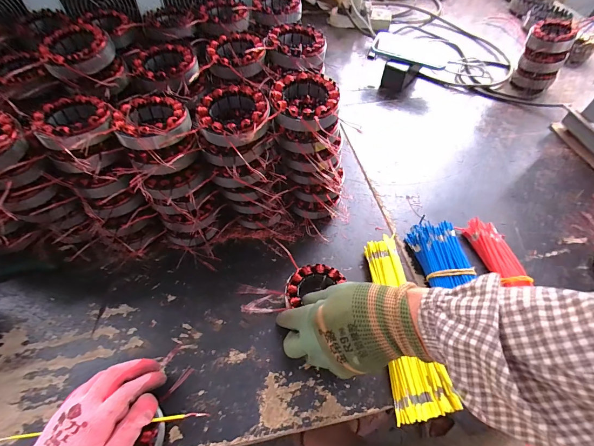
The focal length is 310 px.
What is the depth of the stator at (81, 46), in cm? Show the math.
Endpoints: (45, 66), (109, 36)
Real size ~ 9.3 cm
Size in pixels = sqrt((109 - 45)**2 + (66 - 36)**2) = 71 px
Distance = focal length * real size / size in pixels = 310 * 9.3 / 71 = 40.6 cm
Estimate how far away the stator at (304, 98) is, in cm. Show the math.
Endpoints: (269, 98), (340, 98)
Real size ~ 8.9 cm
Size in pixels = 340 - 269 = 71 px
Distance = focal length * real size / size in pixels = 310 * 8.9 / 71 = 38.9 cm
